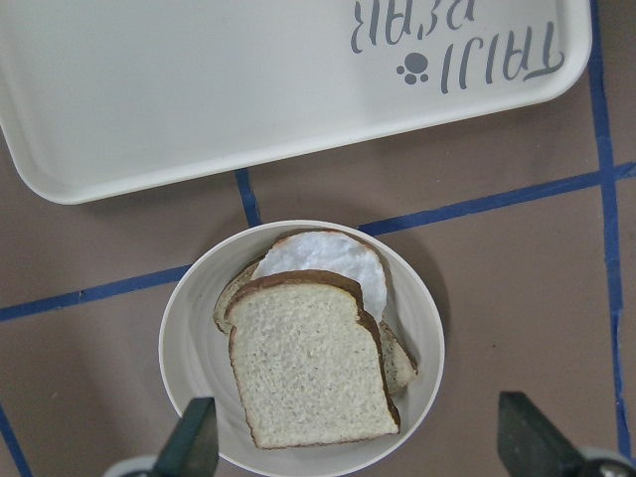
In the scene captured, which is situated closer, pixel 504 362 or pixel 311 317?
pixel 311 317

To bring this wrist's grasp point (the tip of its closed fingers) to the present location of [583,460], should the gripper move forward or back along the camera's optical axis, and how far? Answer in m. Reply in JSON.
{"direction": "back", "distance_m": 0.049}

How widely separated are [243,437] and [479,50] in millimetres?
323

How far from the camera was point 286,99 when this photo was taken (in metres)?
0.306

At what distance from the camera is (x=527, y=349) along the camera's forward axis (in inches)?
13.72

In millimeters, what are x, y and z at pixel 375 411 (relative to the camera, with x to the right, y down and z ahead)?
(38, 120, 319)

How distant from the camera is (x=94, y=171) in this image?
12.50 inches

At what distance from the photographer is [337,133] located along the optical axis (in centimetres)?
30.9

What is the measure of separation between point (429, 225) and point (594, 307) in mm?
139

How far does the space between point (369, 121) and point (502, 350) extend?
0.198m

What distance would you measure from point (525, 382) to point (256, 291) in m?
0.221

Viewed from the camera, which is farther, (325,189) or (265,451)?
(265,451)

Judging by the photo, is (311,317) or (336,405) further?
(336,405)

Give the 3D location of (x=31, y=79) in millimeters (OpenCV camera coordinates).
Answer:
(-191, -106, 304)

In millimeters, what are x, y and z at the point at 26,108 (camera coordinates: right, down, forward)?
(-196, -87, 307)

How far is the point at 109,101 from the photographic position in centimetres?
30.7

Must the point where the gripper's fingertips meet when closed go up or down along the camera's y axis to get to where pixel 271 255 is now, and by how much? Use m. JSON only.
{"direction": "up", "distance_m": 0.046}

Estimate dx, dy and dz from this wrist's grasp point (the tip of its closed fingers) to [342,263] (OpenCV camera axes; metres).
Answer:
(0.003, -0.041, 0.148)

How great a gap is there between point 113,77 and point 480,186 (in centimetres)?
25.7

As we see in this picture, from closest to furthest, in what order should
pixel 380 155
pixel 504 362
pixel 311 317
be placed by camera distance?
pixel 311 317 < pixel 380 155 < pixel 504 362

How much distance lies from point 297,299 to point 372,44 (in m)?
0.170

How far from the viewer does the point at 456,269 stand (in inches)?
13.20

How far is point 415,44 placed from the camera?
0.974ft

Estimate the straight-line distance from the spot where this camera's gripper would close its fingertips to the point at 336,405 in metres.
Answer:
0.169

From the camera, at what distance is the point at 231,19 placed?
295 mm

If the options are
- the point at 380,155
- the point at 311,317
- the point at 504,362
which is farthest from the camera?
the point at 504,362

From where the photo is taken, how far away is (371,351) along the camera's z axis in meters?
0.298
